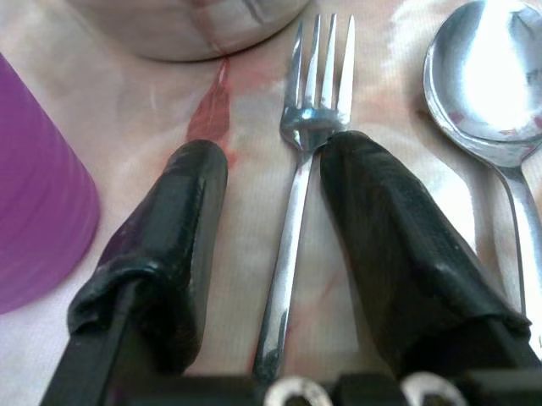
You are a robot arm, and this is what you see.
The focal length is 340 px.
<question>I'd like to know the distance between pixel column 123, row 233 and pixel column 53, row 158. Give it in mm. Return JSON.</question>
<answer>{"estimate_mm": 39}</answer>
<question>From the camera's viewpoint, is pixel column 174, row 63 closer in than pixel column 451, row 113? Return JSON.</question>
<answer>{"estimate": false}</answer>
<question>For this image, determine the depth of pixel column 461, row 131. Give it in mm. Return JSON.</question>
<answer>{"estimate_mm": 99}</answer>
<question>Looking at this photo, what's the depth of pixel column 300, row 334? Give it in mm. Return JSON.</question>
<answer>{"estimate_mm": 83}</answer>
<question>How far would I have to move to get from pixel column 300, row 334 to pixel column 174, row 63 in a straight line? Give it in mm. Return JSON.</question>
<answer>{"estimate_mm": 114}</answer>
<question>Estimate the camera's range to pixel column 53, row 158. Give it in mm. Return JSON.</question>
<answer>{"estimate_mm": 85}</answer>
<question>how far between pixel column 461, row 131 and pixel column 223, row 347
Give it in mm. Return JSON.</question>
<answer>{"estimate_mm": 90}</answer>
